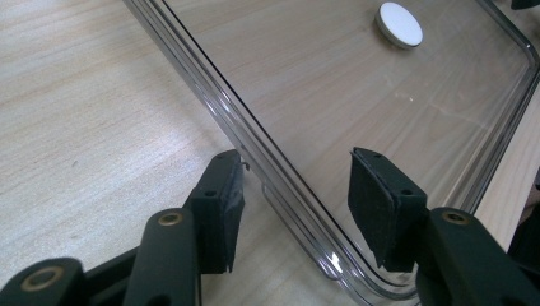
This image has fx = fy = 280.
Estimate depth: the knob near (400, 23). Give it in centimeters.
18.8 cm
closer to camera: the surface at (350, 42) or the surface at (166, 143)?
The surface at (166, 143)
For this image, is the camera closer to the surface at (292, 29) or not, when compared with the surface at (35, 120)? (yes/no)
No
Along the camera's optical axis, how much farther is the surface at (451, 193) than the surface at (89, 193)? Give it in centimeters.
6.1 cm
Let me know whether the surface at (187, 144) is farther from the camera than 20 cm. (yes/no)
No
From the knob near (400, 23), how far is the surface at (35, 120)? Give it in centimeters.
21.0 cm
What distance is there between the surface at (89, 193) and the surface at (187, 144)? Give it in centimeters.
3.8 cm
